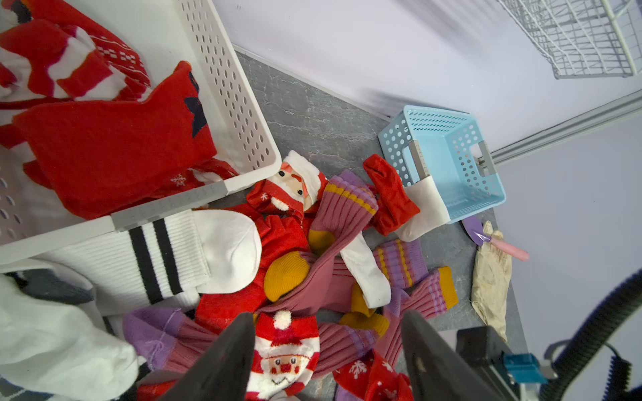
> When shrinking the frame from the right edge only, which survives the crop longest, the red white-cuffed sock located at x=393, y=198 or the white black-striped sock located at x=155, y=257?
the white black-striped sock
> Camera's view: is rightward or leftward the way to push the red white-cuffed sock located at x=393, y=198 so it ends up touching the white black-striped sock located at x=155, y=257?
leftward
